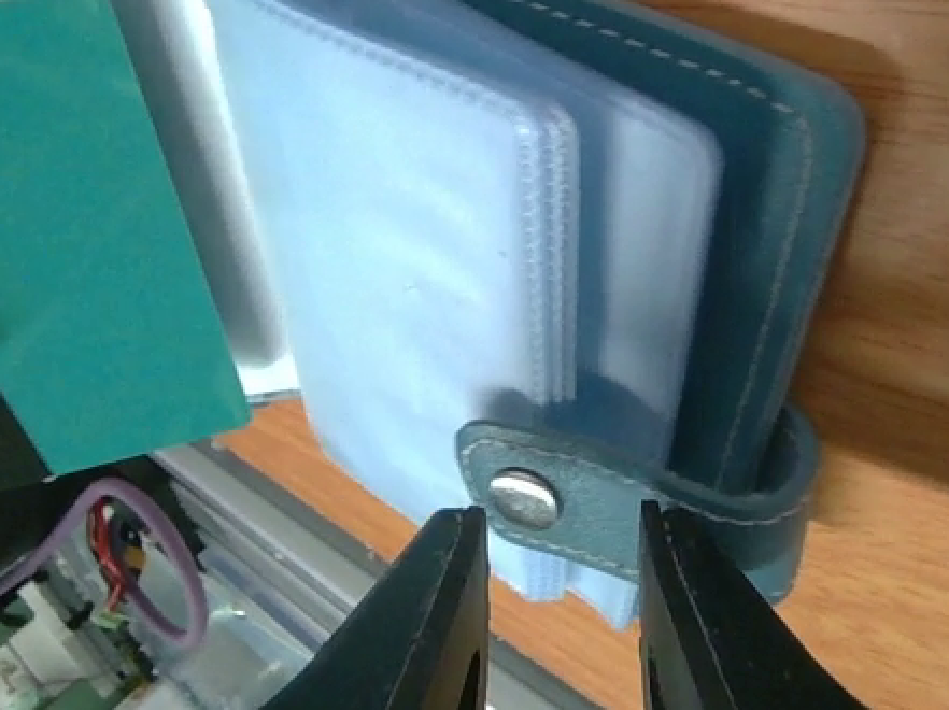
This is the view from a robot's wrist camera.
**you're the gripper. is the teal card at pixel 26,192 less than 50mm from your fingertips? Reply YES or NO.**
NO

